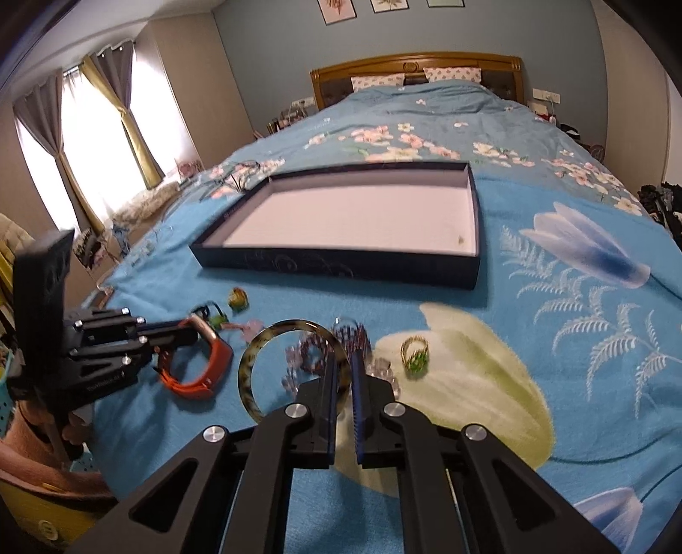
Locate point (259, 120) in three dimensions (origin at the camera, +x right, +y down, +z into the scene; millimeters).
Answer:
(-905, -1766, 2475)

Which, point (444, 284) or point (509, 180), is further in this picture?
point (509, 180)

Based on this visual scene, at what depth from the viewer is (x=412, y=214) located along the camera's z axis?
10.27 inches

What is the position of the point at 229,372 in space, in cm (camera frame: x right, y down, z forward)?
(-8.1, 6.8, 16.9)

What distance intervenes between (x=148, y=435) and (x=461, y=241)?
30.8 cm

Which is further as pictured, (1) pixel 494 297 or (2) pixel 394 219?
(2) pixel 394 219

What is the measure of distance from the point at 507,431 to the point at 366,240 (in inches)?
7.67

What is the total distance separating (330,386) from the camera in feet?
0.296

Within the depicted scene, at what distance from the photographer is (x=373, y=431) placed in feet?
0.227

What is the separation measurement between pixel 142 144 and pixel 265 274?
260.1cm

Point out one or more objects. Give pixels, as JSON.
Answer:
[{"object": "big bangle", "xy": [272, 363]}]

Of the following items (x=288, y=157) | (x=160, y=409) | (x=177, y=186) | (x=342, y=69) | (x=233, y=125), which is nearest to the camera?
(x=160, y=409)

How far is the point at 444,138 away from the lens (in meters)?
0.743

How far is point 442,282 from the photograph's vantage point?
0.180 m

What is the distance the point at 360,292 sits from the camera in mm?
198

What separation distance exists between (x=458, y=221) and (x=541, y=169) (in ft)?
1.718

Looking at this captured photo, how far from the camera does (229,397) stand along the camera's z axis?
6.06 inches

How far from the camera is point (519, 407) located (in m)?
0.104
